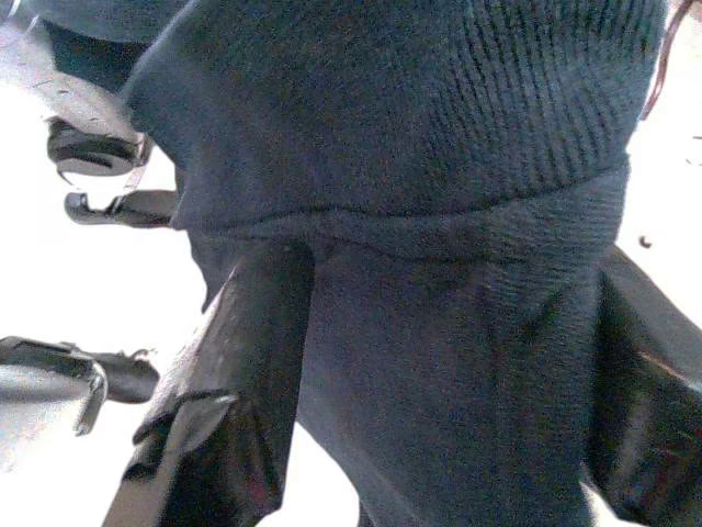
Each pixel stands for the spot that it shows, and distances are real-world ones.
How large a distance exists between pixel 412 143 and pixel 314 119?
0.023 m

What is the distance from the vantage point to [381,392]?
10.1 centimetres

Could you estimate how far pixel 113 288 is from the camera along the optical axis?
72.7 cm

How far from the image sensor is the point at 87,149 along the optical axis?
0.371 meters

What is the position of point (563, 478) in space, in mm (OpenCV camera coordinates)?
(32, 34, 68)

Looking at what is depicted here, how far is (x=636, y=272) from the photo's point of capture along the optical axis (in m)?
0.071

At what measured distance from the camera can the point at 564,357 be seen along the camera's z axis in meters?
0.064

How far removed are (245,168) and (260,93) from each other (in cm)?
2.4

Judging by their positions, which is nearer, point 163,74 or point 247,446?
point 247,446

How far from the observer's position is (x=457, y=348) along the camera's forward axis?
2.92 inches

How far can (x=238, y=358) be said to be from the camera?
6.1 cm

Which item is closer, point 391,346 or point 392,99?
point 392,99

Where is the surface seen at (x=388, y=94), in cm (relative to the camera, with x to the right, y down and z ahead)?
(0.6, -2.5, 6.8)

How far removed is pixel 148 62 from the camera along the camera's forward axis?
107 millimetres

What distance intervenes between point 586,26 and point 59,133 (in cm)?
40.4

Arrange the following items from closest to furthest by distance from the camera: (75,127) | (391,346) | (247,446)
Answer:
(247,446) → (391,346) → (75,127)

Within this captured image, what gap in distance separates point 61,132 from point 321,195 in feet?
1.174

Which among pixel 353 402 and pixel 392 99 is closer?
pixel 392 99

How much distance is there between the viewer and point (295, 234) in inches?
3.97

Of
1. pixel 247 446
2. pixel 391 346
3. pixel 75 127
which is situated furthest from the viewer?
pixel 75 127

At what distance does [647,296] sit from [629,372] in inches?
0.51

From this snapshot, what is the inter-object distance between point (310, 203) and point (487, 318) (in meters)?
0.045

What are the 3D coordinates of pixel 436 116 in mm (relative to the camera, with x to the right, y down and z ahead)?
(12, -20, 63)
